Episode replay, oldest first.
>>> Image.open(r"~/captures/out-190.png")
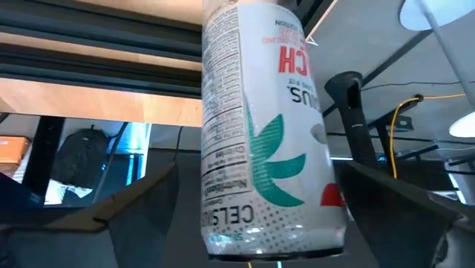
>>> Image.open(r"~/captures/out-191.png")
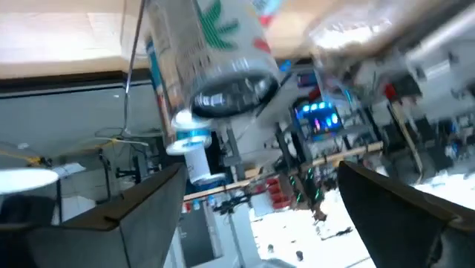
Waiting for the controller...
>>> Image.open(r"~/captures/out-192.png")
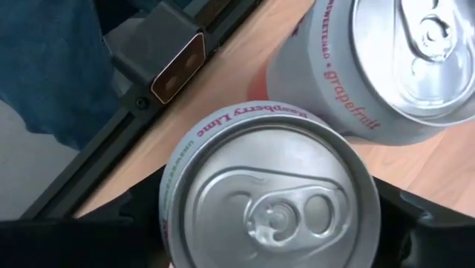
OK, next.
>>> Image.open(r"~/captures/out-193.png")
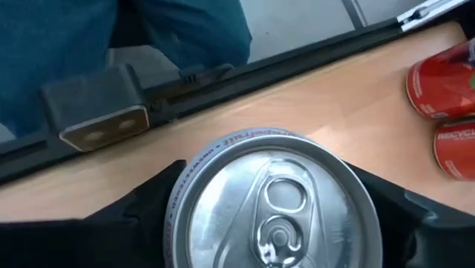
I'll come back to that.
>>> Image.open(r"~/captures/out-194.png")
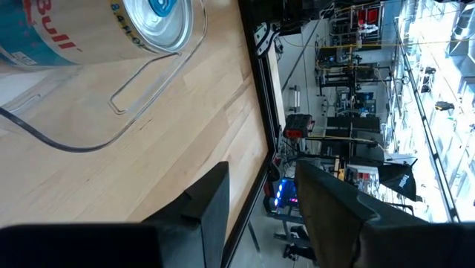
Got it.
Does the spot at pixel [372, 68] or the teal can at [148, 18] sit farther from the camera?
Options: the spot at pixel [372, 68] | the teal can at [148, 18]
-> the spot at pixel [372, 68]
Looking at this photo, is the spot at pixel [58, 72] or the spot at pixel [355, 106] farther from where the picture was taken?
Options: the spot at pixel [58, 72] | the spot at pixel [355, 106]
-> the spot at pixel [355, 106]
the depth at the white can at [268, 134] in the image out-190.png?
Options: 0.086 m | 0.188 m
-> 0.086 m
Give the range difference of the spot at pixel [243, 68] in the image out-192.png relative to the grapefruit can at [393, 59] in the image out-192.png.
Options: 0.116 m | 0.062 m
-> 0.116 m
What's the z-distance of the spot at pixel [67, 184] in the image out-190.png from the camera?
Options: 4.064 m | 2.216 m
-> 2.216 m
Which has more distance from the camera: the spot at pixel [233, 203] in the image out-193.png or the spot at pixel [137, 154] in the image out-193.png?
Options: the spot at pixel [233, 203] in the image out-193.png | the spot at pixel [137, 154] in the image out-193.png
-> the spot at pixel [137, 154] in the image out-193.png
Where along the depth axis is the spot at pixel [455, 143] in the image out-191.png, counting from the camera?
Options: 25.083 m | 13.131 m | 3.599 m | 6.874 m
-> 3.599 m
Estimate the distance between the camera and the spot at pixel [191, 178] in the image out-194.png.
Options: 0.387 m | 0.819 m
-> 0.387 m
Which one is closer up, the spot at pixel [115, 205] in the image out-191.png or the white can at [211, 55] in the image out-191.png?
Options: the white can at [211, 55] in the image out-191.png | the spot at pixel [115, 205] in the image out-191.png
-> the spot at pixel [115, 205] in the image out-191.png
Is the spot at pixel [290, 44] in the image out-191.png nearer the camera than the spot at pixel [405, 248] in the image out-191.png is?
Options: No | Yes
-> No
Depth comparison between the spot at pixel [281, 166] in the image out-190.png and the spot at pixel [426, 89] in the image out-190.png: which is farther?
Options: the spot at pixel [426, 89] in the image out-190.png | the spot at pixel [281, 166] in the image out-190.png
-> the spot at pixel [426, 89] in the image out-190.png
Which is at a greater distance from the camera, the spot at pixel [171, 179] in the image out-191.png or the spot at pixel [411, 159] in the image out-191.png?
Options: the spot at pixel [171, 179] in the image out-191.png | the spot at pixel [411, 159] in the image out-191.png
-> the spot at pixel [411, 159] in the image out-191.png
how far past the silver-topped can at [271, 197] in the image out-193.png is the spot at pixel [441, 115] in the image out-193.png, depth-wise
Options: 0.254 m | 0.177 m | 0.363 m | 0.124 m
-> 0.177 m
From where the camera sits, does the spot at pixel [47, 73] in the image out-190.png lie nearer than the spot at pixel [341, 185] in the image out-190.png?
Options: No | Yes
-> No
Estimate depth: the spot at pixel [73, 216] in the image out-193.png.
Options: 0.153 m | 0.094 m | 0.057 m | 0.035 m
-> 0.153 m
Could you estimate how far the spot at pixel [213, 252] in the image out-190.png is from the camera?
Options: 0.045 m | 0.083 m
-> 0.083 m
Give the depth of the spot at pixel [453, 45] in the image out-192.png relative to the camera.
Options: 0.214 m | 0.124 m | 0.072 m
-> 0.072 m
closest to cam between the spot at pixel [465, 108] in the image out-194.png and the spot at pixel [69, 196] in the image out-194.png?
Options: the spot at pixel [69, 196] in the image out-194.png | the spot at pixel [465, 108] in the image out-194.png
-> the spot at pixel [69, 196] in the image out-194.png
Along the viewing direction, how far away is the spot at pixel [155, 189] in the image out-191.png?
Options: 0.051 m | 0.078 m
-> 0.078 m
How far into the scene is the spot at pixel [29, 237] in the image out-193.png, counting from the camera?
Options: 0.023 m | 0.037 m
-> 0.037 m
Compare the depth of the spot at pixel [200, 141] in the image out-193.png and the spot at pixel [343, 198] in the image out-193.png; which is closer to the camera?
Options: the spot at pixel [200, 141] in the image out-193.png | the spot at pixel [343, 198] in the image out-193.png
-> the spot at pixel [343, 198] in the image out-193.png
